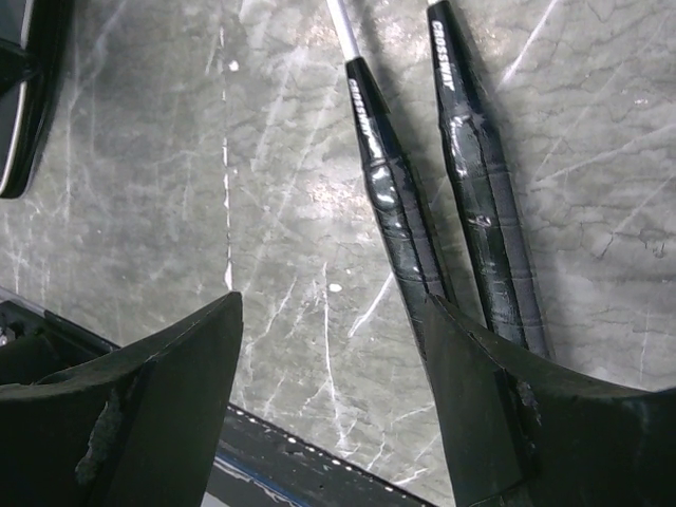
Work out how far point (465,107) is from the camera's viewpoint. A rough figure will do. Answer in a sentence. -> The camera is separated from point (465,107) by 17 cm.
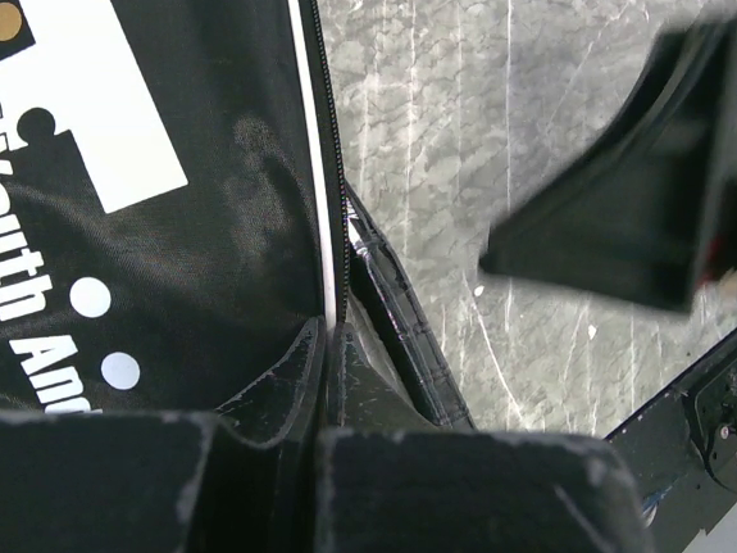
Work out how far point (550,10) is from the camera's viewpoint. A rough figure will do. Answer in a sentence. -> The camera is separated from point (550,10) by 34 cm.
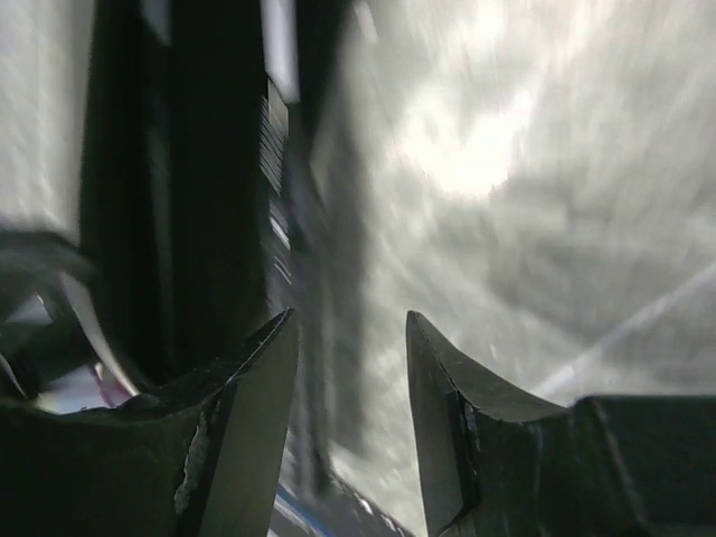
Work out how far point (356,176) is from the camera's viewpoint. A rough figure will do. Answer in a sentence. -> The camera is separated from point (356,176) by 19 cm.
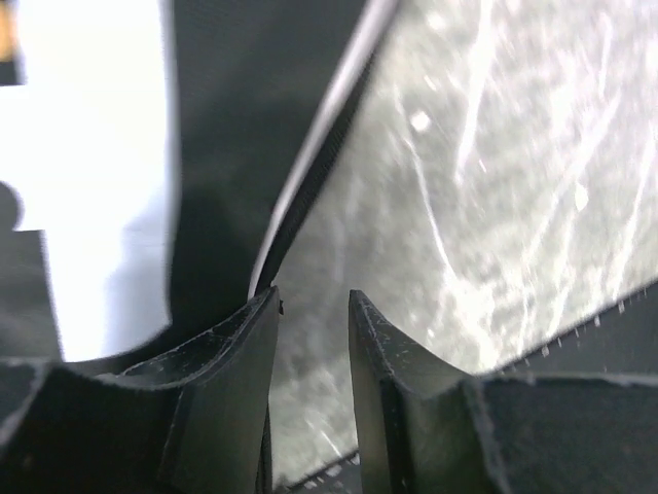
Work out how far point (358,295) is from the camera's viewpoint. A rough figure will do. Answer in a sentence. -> The camera is separated from point (358,295) by 13 cm.
